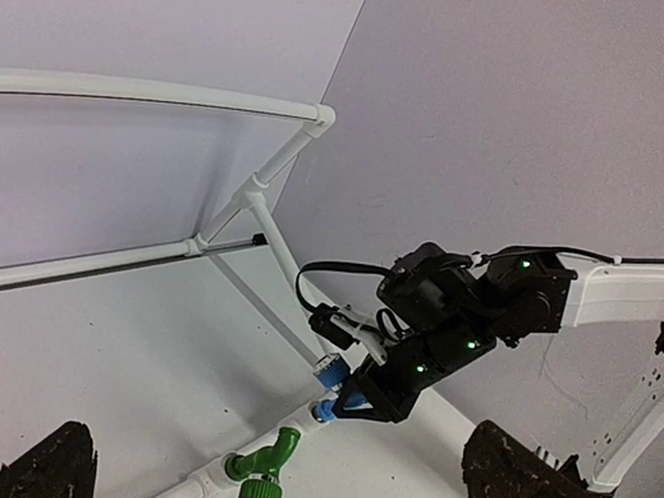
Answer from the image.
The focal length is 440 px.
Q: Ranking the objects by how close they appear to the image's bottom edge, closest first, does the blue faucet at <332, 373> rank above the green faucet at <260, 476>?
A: no
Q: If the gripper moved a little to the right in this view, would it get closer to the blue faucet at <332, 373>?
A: yes
